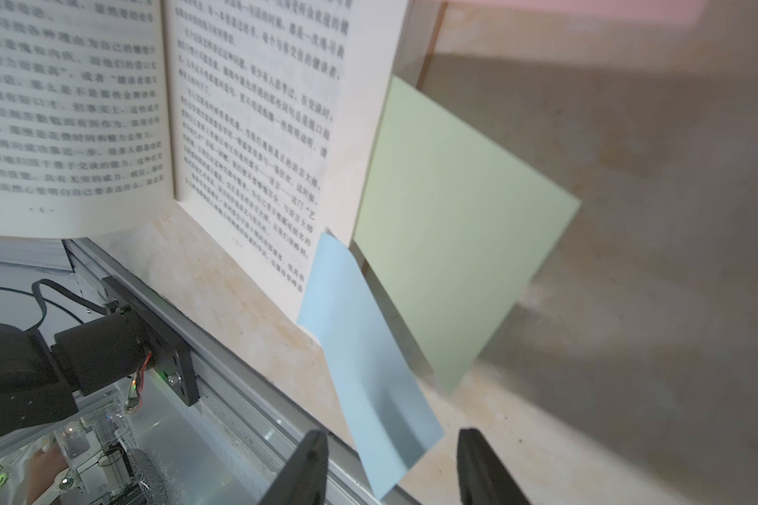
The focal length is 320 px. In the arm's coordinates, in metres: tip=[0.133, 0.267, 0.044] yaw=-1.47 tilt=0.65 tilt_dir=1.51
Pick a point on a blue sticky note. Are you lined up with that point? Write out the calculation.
Blue sticky note: at (359, 344)
Where the gripper would land if lowered vertically: (447, 364)
Gap right in the image ≈ -0.026 m
Gap up in the image ≈ 0.007 m
Image right, in the arm's axes = (cos(yaw), sin(yaw)) = (cos(-1.47), sin(-1.47)) = (0.101, -0.995)
Image up, in the arm's axes = (-sin(yaw), cos(yaw)) = (0.995, 0.101)
Move = gap right × image right + gap up × image up = -0.026 × (0.101, -0.995) + 0.007 × (0.995, 0.101) = (0.004, 0.027) m
New position = tip + move = (0.133, 0.267) + (0.004, 0.027) = (0.137, 0.294) m
Distance to move = √(0.004² + 0.027²) = 0.027 m
Lined up (within 0.02 m)? 0.027 ≥ 0.02, so no
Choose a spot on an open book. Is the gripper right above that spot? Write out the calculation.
Open book: at (254, 95)
Where the gripper would land if lowered vertically: (447, 364)
Gap right in the image ≈ -0.084 m
Gap up in the image ≈ 0.087 m
Image right, in the arm's axes = (cos(yaw), sin(yaw)) = (cos(-1.47), sin(-1.47)) = (0.101, -0.995)
Image up, in the arm's axes = (-sin(yaw), cos(yaw)) = (0.995, 0.101)
Move = gap right × image right + gap up × image up = -0.084 × (0.101, -0.995) + 0.087 × (0.995, 0.101) = (0.078, 0.092) m
New position = tip + move = (0.133, 0.267) + (0.078, 0.092) = (0.211, 0.359) m
Distance to move = √(0.078² + 0.092²) = 0.121 m
Lined up (within 0.02 m)? 0.121 ≥ 0.02, so no
